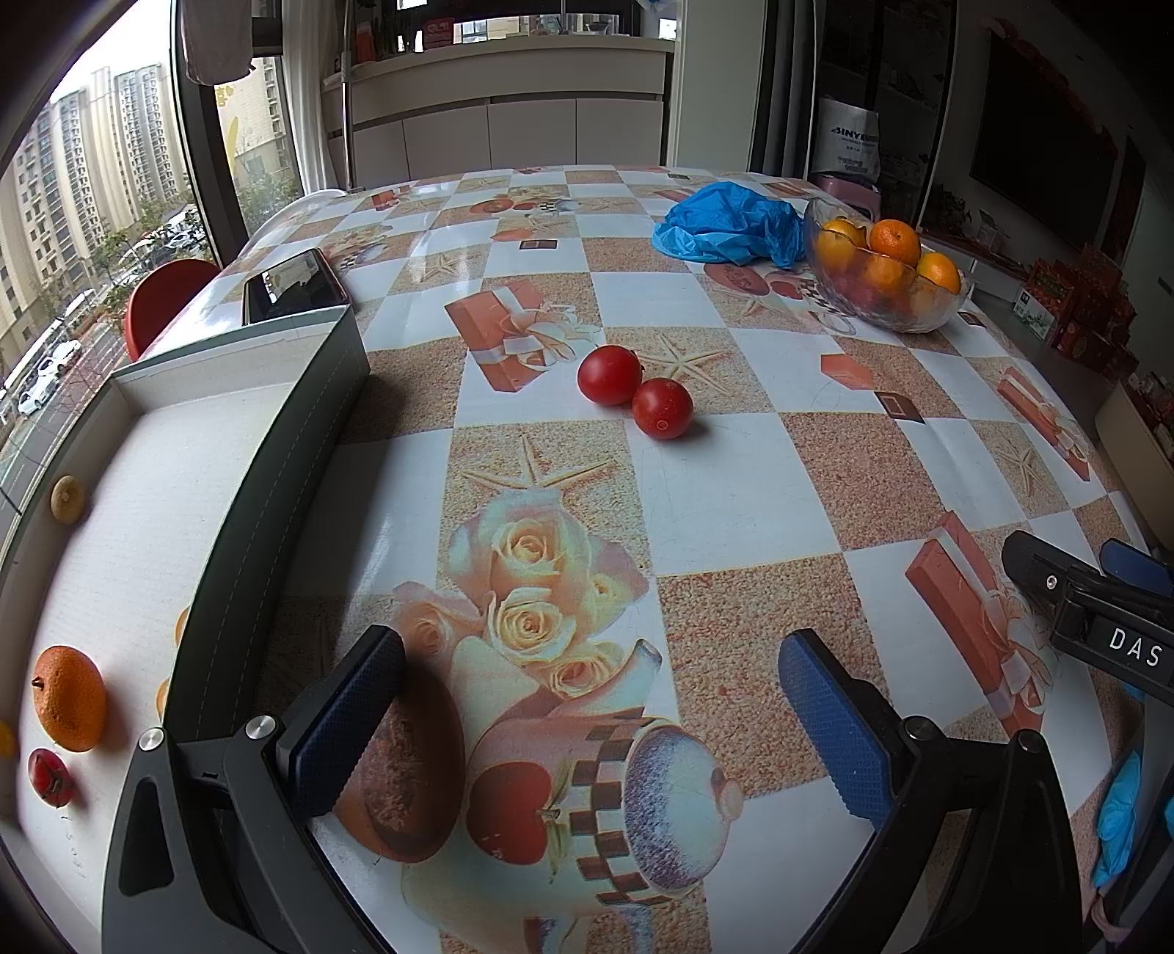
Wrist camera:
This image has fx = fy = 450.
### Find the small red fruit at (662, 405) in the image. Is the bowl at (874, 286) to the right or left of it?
Right.

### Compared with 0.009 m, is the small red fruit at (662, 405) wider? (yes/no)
Yes.

